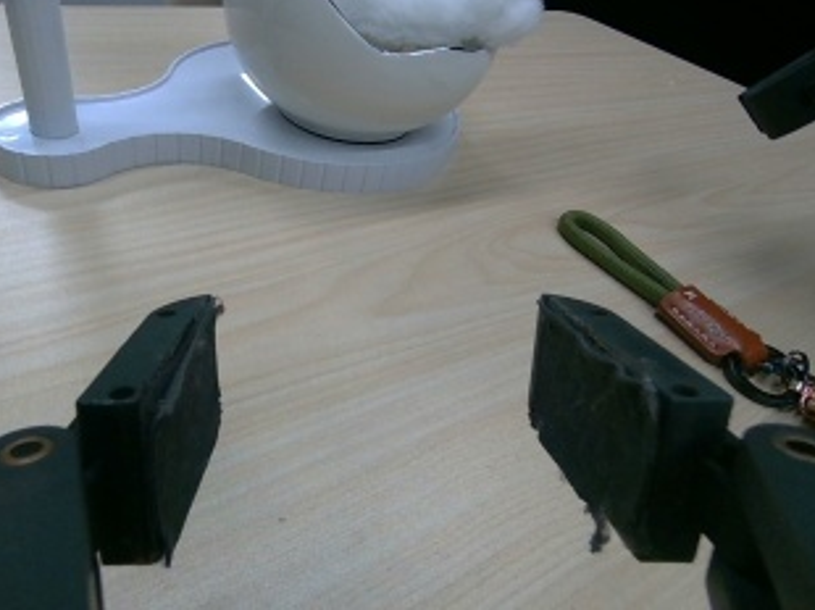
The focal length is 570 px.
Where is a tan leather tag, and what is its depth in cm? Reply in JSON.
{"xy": [708, 327], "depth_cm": 22.5}
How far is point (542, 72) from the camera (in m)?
0.469
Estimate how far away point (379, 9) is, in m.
0.232
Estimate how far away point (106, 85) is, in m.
0.320
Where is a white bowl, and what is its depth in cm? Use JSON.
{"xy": [364, 93], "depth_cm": 24.5}
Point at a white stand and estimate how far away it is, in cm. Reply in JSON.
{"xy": [201, 119], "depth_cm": 27.7}
